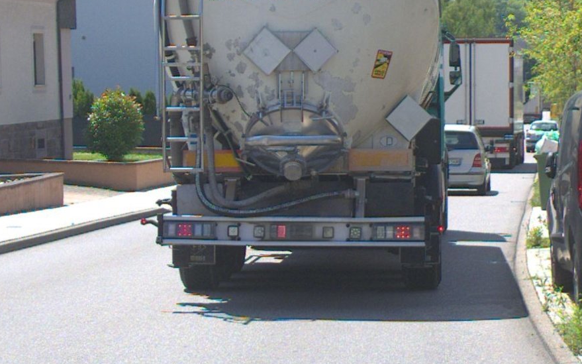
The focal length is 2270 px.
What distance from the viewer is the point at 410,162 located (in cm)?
1956

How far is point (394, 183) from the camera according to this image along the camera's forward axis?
19690 millimetres

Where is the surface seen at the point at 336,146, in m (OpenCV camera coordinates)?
(0.37, -0.29, 18.71)

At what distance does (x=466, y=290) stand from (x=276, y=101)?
3992mm

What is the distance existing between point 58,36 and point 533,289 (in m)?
36.5

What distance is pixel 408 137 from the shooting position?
19762 millimetres

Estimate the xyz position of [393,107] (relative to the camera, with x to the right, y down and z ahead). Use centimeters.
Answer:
(88, -64, 1943)

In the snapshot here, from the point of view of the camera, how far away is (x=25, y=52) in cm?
5378

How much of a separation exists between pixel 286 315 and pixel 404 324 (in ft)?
3.98

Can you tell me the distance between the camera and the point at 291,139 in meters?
18.9

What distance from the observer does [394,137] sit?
64.9 feet

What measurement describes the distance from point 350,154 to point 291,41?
3.54 ft

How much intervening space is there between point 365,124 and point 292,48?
3.02 feet

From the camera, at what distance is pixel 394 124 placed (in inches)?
771

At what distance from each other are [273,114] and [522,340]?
3.35 m

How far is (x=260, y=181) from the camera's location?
19652mm

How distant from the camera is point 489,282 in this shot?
922 inches

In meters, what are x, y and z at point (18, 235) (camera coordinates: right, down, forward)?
(-3.76, 0.73, 31.26)
